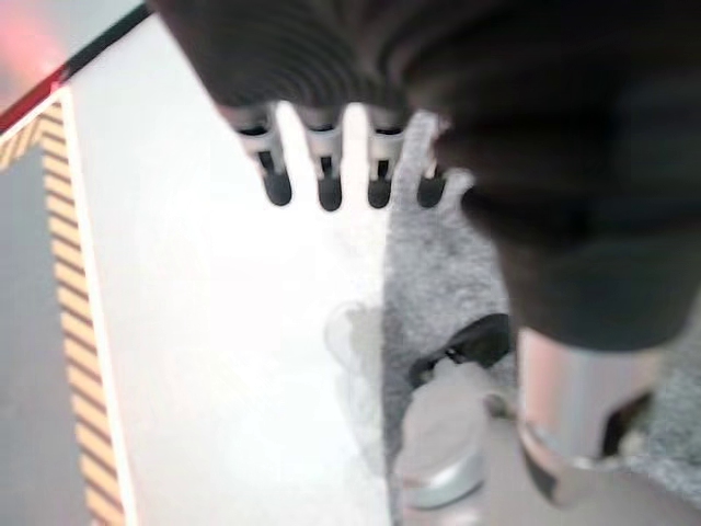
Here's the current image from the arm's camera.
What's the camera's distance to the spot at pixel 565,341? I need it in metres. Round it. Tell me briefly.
The spot at pixel 565,341 is at a depth of 0.06 m.
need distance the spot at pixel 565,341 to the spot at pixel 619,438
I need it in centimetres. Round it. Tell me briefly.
The distance from the spot at pixel 565,341 to the spot at pixel 619,438 is 5 cm.
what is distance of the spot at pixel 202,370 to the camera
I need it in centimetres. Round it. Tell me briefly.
The z-distance from the camera to the spot at pixel 202,370 is 69 cm.
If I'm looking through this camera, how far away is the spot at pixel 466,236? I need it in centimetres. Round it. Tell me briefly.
In camera coordinates, the spot at pixel 466,236 has a depth of 61 cm.
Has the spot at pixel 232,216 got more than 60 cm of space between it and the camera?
yes
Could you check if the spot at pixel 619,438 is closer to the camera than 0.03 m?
no
